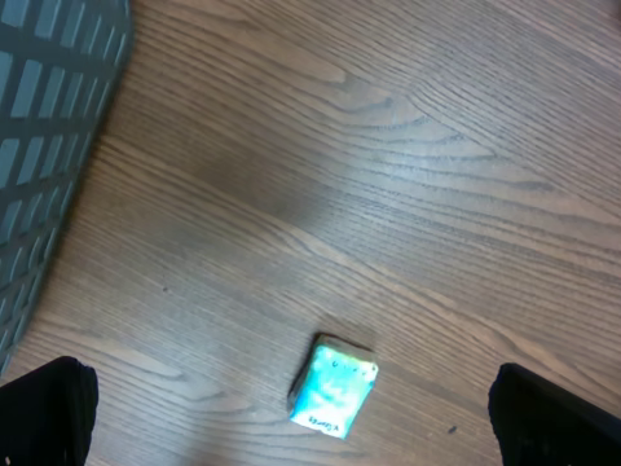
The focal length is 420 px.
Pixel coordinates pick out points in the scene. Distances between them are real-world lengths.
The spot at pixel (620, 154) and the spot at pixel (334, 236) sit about 9 in from each other.
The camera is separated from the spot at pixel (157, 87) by 12 in.
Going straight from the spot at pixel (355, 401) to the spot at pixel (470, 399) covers 4 in.
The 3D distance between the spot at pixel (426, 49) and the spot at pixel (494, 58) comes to 2 in.
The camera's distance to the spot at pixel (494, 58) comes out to 13 in.
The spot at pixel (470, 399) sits 15 in from the camera.
